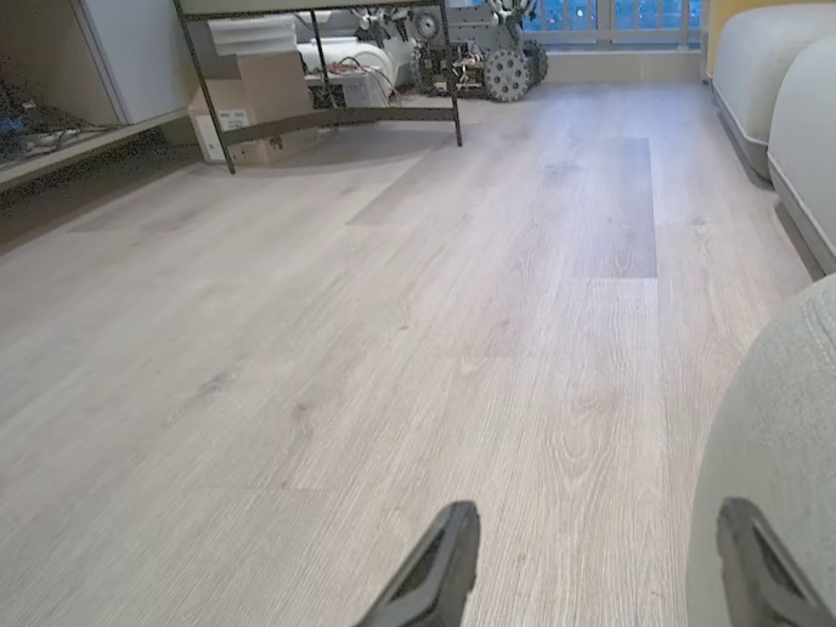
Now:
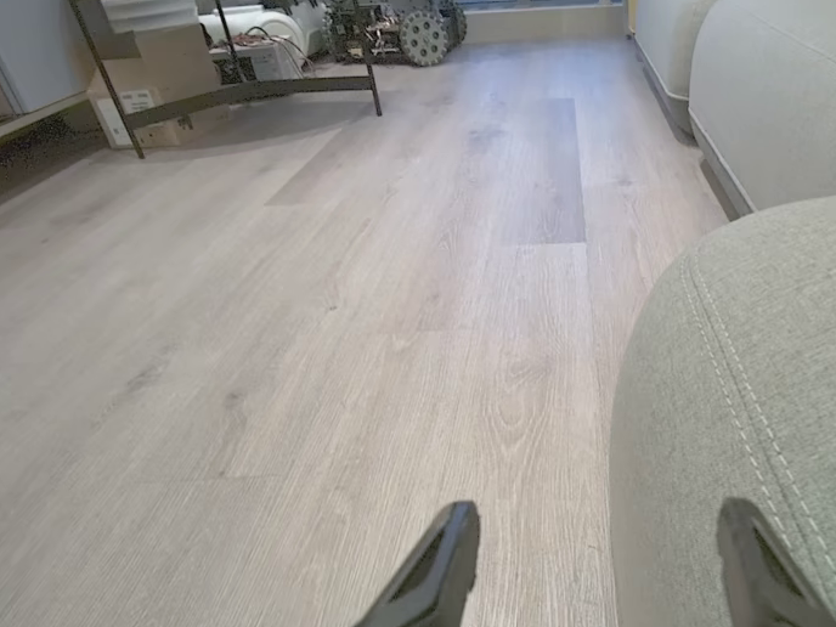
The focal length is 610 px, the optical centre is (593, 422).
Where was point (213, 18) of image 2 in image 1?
[310, 47]
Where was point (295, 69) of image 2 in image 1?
[383, 99]
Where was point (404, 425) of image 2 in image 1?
[466, 450]
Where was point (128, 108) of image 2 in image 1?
[224, 126]
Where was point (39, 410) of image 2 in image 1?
[115, 406]
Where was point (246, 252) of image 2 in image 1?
[323, 267]
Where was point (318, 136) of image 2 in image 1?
[400, 162]
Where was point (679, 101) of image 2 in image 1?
[758, 145]
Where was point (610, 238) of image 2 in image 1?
[682, 276]
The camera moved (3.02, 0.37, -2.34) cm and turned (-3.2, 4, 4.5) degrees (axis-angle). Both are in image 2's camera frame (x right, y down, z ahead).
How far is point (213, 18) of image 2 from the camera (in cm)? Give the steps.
Same point in image 1: (310, 47)
Lens distortion: too large to triangulate
Depth by eye ≈ 204.5 cm
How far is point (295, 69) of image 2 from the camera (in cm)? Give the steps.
Same point in image 1: (383, 99)
Lens distortion: small
Without the rotation = (383, 99) rotated by (3.2, -4, -4.5) degrees = (299, 64)
Parallax in y = 64 - 69 = -5 px, too small to triangulate
Depth by eye ≈ 243.0 cm
